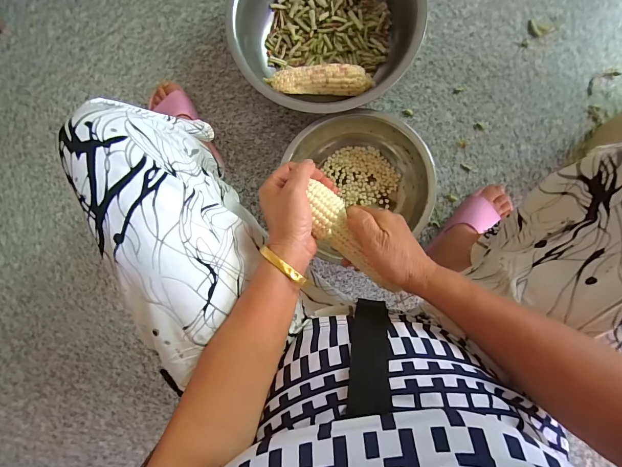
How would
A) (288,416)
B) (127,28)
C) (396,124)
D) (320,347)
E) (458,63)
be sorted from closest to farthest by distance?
1. (288,416)
2. (320,347)
3. (396,124)
4. (458,63)
5. (127,28)

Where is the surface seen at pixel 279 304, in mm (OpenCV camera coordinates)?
(-31, 68, 308)

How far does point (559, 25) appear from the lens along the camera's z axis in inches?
24.85

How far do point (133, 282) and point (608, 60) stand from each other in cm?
89.2

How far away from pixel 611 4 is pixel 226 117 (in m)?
0.794

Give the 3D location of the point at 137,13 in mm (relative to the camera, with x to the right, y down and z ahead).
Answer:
(-387, -491, 723)

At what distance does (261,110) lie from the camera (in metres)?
0.683

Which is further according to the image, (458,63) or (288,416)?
(458,63)

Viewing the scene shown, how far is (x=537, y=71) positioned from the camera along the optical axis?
63.5 centimetres

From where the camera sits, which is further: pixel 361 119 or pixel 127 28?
pixel 127 28

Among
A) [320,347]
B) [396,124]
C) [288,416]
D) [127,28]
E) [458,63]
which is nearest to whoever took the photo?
[288,416]

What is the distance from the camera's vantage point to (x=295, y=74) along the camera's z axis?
62.4 centimetres

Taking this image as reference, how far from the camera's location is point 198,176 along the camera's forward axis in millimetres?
334

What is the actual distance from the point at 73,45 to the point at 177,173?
70.0cm

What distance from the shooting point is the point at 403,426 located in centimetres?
18.9

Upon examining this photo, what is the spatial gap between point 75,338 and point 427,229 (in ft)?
2.574

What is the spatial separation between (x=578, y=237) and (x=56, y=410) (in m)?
0.978

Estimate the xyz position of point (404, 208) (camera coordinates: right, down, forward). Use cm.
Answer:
(17.5, -4.6, 60.5)

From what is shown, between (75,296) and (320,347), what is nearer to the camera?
(320,347)

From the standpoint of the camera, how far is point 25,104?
736 millimetres

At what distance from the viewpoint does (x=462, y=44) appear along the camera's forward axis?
652mm

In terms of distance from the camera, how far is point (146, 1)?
2.373ft

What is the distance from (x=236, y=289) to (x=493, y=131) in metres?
0.600
